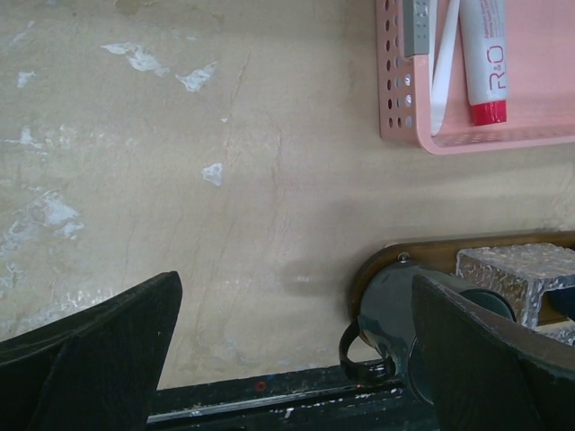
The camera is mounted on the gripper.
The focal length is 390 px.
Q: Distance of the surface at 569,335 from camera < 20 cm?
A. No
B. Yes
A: A. No
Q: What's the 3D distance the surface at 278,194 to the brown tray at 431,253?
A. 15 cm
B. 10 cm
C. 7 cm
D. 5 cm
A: A. 15 cm
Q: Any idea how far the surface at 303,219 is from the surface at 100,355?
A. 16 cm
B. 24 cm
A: B. 24 cm
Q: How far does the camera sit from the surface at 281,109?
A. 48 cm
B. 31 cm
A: B. 31 cm
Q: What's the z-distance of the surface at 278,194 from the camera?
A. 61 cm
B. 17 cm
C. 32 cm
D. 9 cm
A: C. 32 cm
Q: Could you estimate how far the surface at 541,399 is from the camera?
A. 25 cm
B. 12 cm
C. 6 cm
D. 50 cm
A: C. 6 cm
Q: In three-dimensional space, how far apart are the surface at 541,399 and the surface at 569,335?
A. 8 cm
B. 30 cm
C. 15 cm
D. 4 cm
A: B. 30 cm
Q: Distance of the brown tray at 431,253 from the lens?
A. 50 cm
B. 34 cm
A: B. 34 cm
